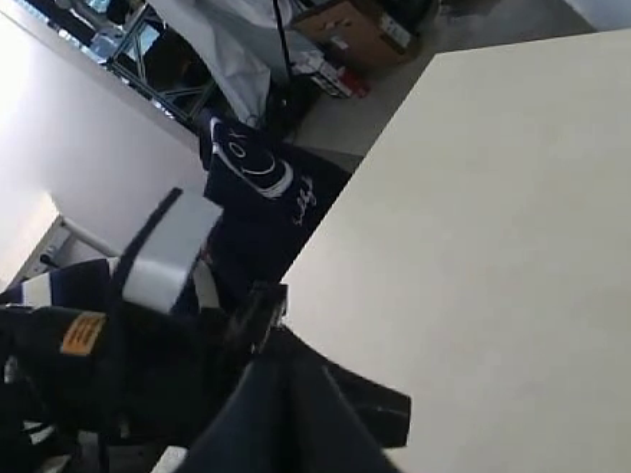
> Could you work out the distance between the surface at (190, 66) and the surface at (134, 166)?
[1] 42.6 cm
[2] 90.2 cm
2
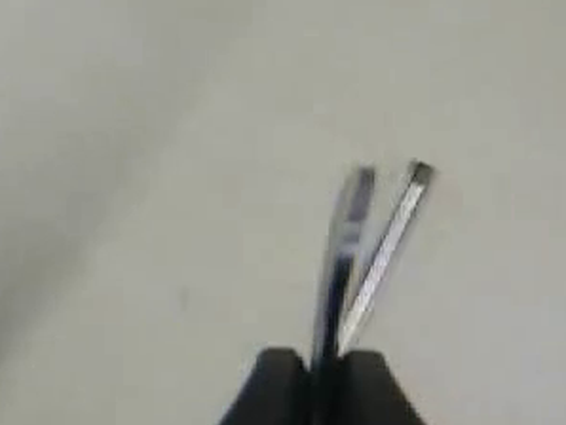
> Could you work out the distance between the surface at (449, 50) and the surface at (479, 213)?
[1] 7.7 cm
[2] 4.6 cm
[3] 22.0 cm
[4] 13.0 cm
1
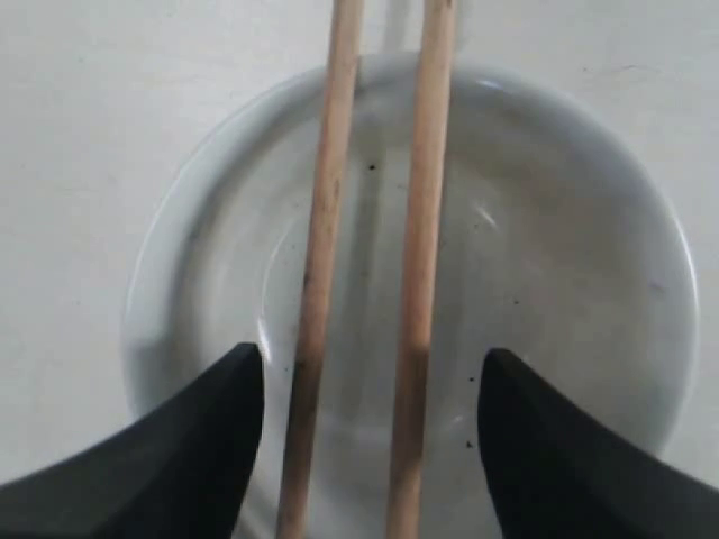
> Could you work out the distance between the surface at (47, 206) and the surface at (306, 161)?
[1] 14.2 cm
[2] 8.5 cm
2
